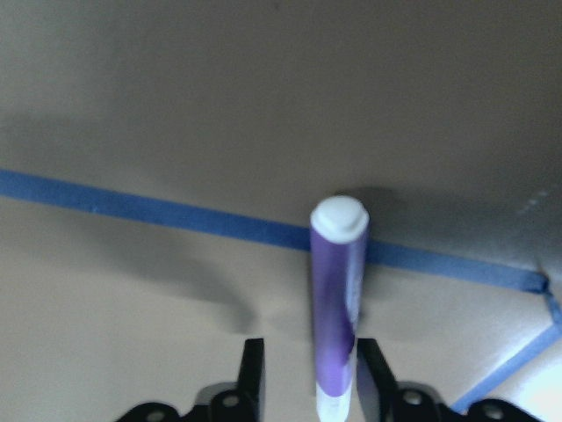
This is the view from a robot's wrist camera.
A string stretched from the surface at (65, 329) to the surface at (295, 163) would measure 12.5 centimeters.
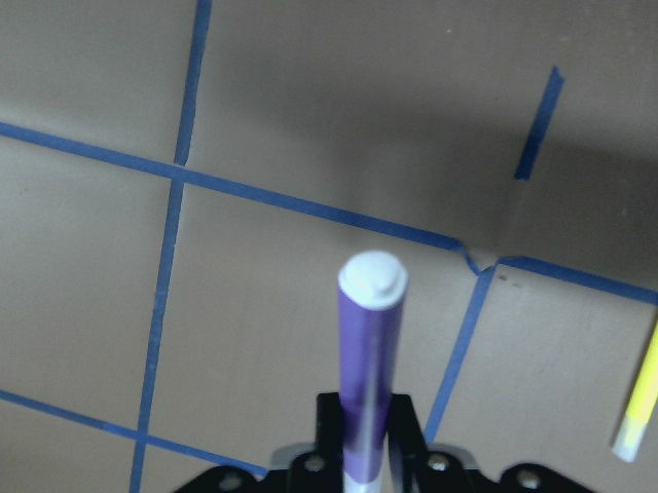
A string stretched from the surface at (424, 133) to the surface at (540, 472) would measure 25.8 centimeters.
